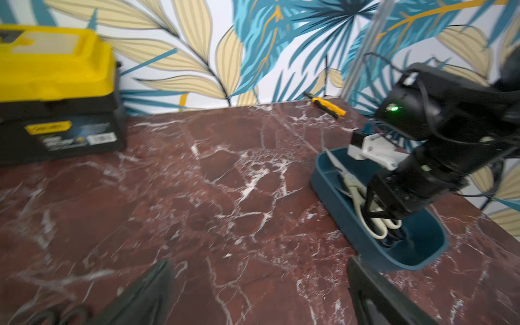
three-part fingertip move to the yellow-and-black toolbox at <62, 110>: Left by 328 millimeters, up by 23 millimeters, forward by 243 millimeters.
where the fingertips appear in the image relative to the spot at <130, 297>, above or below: Above.
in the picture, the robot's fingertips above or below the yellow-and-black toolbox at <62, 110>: Below.
